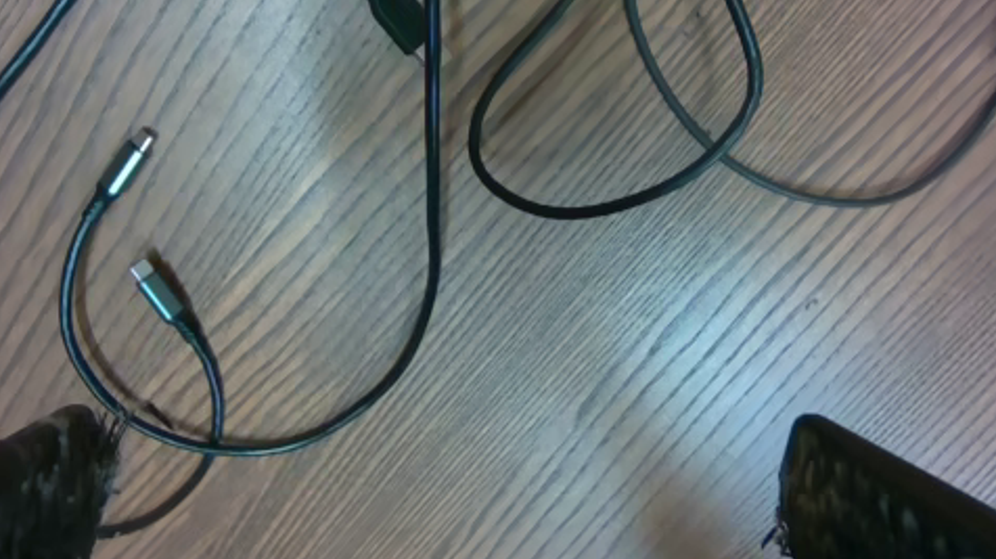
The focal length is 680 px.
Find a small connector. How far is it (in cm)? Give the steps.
Pixel: (130, 158)
Edge pixels: (105, 196), (150, 128)
Span in pixels = sqrt((150 - 105)^2 + (196 - 128)^2) = 82 px
Actual span ≈ 3.3 cm
Depth = focal length * actual span / span in pixels = 680 * 3.3 / 82 = 27.4 cm
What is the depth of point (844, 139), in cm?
29.4
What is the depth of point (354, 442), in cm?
32.0
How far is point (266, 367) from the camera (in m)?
0.307
